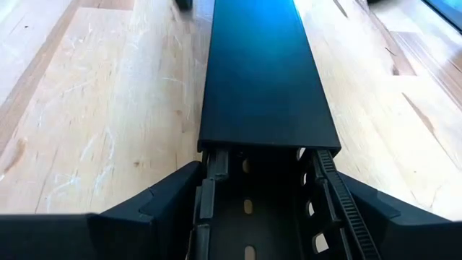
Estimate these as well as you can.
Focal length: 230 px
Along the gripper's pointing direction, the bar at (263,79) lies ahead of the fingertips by 1.2 cm.
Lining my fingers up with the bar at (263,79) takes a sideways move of 0.4 cm right.
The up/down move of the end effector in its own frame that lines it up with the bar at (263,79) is 4.1 cm up.
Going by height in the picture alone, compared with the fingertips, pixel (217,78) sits higher.
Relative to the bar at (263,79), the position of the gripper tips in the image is lower.
